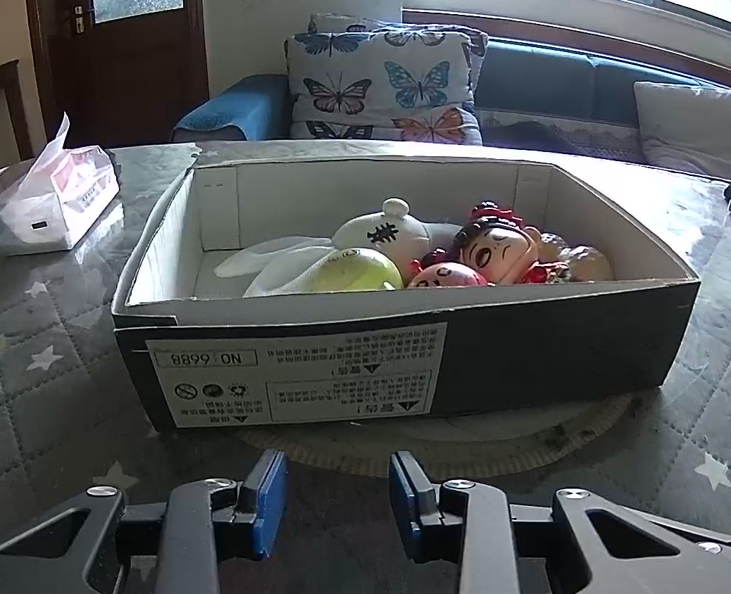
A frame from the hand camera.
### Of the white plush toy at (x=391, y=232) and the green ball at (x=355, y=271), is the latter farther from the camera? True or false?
False

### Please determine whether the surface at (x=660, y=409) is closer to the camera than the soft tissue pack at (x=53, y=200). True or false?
True

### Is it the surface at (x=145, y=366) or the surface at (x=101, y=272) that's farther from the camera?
The surface at (x=101, y=272)

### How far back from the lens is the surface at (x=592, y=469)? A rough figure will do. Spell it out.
Eight inches

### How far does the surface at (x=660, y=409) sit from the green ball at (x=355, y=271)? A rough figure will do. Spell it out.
Seven inches

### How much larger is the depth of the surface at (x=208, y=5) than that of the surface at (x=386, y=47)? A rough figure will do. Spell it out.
Ten inches

